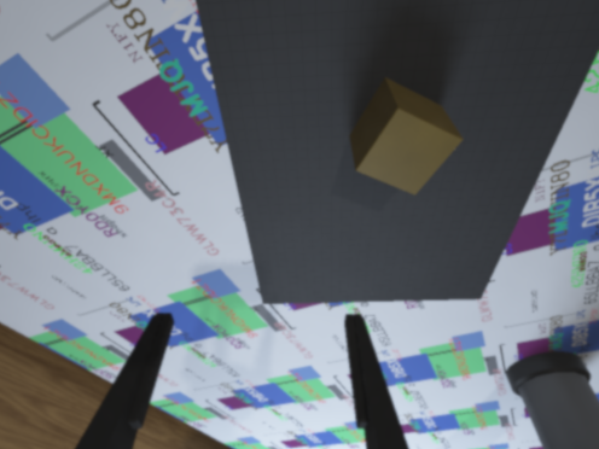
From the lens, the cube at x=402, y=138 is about 193 millimeters away.
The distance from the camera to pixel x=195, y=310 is 388 millimeters.
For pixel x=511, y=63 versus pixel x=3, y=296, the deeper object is pixel x=3, y=296.
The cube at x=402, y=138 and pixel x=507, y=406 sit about 551 millimeters from each other.
